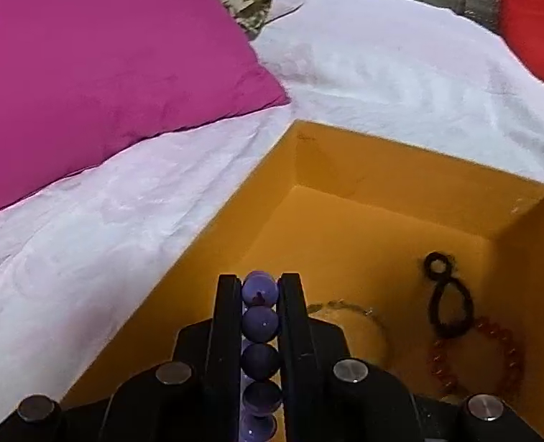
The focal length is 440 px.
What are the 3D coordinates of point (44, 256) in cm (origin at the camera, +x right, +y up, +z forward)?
(-16.9, -3.0, 29.8)

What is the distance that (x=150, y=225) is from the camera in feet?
1.088

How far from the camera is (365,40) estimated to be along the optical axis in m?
0.562

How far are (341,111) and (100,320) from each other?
34.5 centimetres

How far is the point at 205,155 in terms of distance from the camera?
405 mm

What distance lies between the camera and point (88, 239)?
31.6cm

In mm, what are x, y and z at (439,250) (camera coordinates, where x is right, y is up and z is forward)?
(121, -23, 304)

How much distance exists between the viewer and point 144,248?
1.020ft

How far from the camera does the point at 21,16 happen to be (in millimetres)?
314

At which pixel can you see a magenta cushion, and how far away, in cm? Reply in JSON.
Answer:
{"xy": [66, 40], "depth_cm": 33.6}

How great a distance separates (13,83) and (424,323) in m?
0.357

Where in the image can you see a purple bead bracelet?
(261, 328)

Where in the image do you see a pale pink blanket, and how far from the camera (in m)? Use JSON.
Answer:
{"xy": [397, 69], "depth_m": 0.545}

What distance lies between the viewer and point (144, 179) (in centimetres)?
37.7

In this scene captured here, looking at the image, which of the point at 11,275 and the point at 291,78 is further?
the point at 291,78

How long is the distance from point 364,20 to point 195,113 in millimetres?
320

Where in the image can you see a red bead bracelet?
[476, 356]

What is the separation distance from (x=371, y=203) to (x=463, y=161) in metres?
0.082

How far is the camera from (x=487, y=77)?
521 mm

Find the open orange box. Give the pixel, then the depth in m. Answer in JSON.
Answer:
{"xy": [397, 177], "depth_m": 0.314}

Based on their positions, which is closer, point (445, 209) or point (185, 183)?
point (445, 209)
